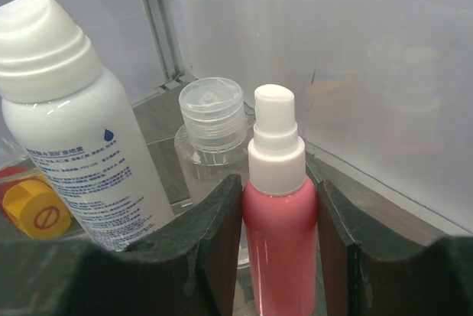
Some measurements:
To slide the lid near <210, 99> toward the white bottle near <68, 115>, which way should I push it, left or right, from the camera's view?
left
To drag the white bottle near <68, 115> toward the middle of the image, which side of it do you hold, left or right?
right
